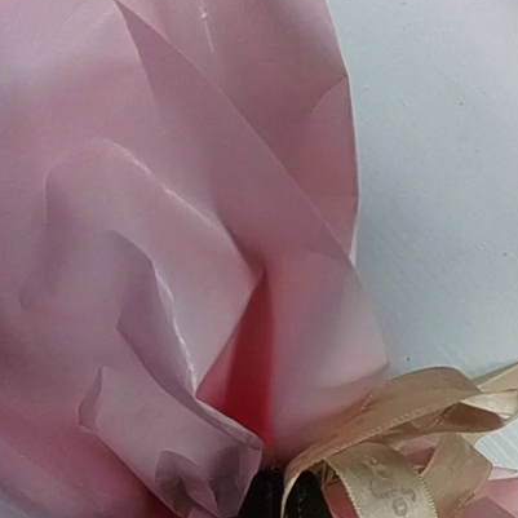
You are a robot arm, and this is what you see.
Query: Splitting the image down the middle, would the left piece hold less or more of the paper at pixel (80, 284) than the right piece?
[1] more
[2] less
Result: [1] more
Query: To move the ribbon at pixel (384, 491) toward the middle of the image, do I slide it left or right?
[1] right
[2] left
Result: [2] left
